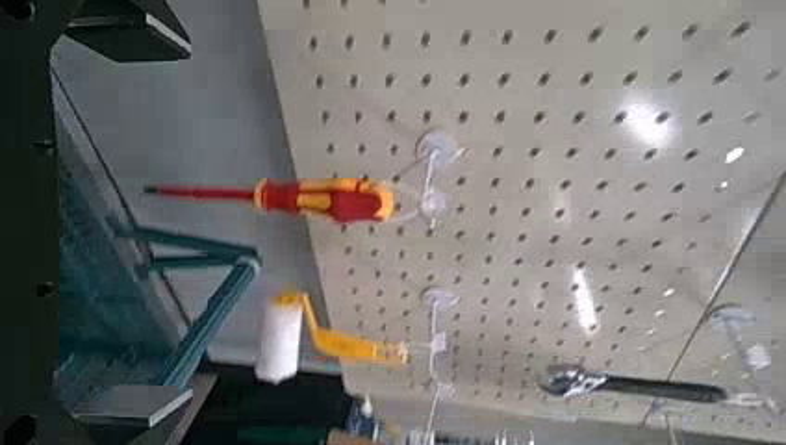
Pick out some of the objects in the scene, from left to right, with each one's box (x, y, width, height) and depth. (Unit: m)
1. teal metal frame: [108, 219, 153, 170], 0.228 m
2. yellow paint roller: [256, 291, 152, 93], 0.407 m
3. white pegboard: [260, 0, 526, 423], 0.314 m
4. clear plastic hook: [386, 130, 79, 98], 0.335 m

